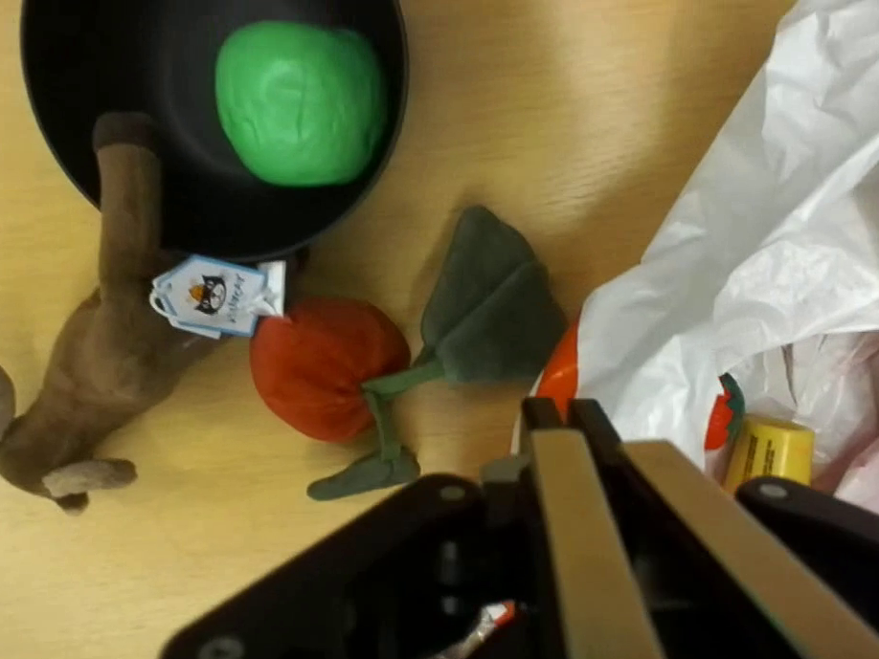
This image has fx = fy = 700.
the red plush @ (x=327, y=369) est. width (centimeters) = 6
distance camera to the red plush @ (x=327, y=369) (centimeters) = 35
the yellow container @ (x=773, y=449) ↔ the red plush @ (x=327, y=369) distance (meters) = 0.24
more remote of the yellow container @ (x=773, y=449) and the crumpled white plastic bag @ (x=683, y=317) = yellow container
